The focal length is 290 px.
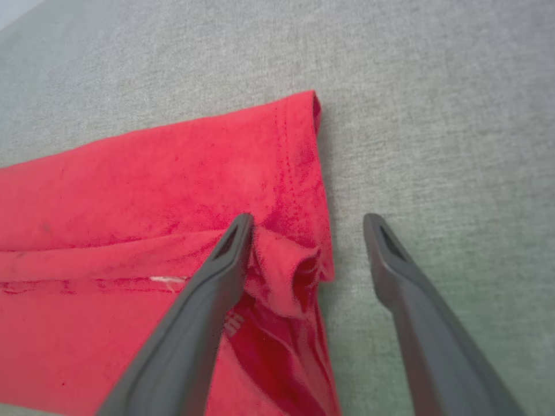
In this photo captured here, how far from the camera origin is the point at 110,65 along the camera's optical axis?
0.204 meters

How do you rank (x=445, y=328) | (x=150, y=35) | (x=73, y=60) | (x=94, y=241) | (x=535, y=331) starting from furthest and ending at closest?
1. (x=73, y=60)
2. (x=150, y=35)
3. (x=94, y=241)
4. (x=535, y=331)
5. (x=445, y=328)

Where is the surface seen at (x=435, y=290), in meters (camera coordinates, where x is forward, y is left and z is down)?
(0.068, -0.040, 0.021)

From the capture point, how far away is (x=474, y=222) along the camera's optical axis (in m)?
0.095

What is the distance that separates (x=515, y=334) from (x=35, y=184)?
252 mm

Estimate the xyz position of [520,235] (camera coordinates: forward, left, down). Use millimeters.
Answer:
(89, -84, 10)

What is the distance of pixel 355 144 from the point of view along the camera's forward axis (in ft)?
0.384

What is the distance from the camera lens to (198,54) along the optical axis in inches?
6.67

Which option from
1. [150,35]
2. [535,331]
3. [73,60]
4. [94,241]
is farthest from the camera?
[73,60]

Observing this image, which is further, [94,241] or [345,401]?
[94,241]

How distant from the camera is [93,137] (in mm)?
185

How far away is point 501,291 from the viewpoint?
8.8 cm

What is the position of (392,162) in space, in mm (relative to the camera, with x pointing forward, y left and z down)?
(110, -46, -19)

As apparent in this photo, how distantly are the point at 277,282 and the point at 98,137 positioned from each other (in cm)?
15.7

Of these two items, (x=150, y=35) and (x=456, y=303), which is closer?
(x=456, y=303)

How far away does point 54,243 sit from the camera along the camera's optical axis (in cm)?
16.9

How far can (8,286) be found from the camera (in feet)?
0.599

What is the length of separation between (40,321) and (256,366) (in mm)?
139

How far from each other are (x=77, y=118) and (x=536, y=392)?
277 millimetres

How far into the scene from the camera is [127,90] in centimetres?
18.5

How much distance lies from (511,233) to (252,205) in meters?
0.098

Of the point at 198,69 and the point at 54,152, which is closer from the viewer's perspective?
the point at 198,69

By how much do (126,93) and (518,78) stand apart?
210mm
